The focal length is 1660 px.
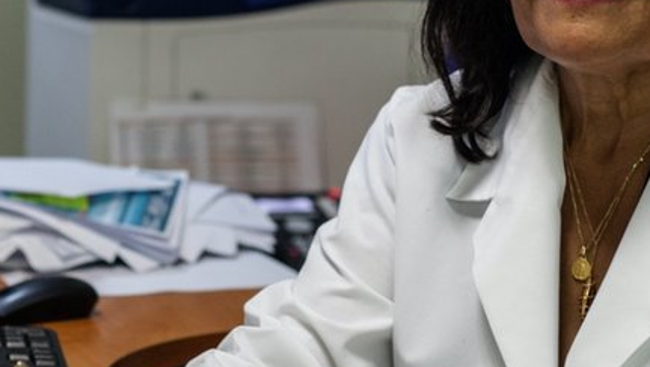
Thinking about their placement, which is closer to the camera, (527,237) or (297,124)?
(527,237)

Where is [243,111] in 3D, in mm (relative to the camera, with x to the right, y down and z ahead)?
(-139, -124, 2849)

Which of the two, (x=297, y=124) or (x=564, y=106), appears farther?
(x=297, y=124)

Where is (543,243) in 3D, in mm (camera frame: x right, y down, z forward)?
(188, 52, 1433)

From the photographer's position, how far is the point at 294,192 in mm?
2636

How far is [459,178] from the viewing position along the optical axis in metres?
1.51

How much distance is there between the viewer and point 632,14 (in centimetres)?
134

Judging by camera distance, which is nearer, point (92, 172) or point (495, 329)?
point (495, 329)

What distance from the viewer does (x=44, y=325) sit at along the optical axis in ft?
5.96

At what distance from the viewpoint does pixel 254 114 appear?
2859mm

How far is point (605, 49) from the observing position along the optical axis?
1.35m

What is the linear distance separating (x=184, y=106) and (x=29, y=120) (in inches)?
21.5

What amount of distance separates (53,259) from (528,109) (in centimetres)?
72

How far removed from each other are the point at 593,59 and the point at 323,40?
1.63 metres

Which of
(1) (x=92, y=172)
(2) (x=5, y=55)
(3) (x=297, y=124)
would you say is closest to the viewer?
(1) (x=92, y=172)

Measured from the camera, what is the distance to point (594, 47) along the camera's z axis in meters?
1.35

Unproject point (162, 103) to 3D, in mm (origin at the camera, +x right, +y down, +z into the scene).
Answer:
(-280, -137, 2862)

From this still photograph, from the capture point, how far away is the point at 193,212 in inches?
88.3

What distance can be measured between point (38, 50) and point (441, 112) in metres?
1.72

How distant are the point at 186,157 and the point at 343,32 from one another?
0.41m

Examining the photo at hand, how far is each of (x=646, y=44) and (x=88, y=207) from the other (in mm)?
961

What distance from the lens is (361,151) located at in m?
1.60

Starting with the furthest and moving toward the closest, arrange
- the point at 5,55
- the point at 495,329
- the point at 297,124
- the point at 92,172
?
the point at 5,55, the point at 297,124, the point at 92,172, the point at 495,329
